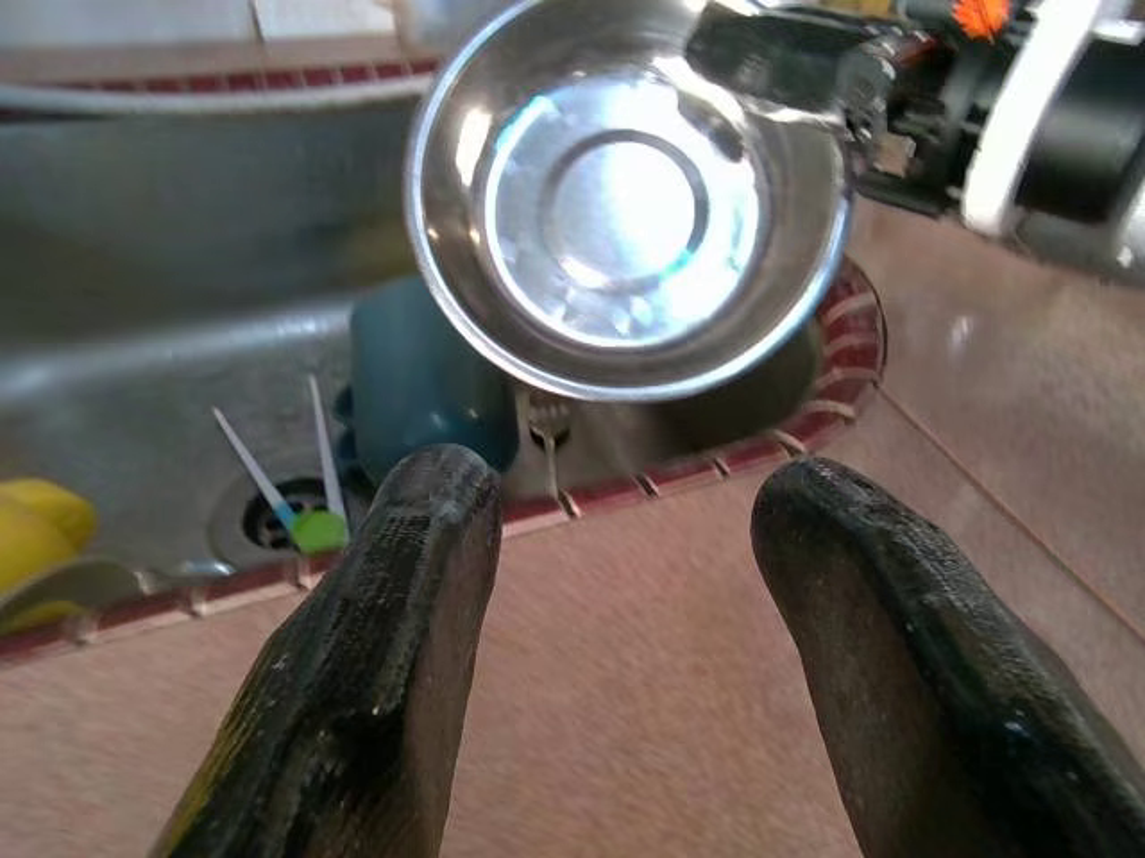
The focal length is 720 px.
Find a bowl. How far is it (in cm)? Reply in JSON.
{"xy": [627, 233], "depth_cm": 26.3}
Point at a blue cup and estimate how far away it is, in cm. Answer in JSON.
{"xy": [423, 388], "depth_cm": 33.2}
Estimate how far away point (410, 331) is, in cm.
34.2
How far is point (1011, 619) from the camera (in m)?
0.065
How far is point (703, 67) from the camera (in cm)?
23.6
